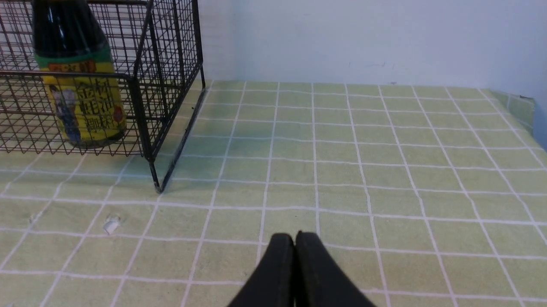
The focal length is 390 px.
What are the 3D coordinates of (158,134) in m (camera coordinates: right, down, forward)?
(-0.109, -0.018, 0.373)

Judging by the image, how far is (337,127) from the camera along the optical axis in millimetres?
477

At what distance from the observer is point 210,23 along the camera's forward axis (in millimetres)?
537

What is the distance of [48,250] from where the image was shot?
314 millimetres

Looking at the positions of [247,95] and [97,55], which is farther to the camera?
[247,95]

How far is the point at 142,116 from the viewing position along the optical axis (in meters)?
0.325

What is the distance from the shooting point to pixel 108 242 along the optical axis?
1.051ft

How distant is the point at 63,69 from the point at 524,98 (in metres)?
0.594

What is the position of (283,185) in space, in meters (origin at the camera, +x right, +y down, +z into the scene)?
(0.010, 0.032, 0.382)

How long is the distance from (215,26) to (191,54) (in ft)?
0.217

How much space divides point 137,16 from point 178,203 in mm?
289

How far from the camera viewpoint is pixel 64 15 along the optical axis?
306 mm

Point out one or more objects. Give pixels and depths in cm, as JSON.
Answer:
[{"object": "squeeze bottle", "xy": [77, 80], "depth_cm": 32.3}]

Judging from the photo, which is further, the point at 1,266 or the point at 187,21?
the point at 187,21

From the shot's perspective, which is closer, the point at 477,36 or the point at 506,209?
the point at 506,209

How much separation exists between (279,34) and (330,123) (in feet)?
0.503

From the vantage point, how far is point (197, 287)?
0.286 meters

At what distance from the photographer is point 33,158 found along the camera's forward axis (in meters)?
0.415
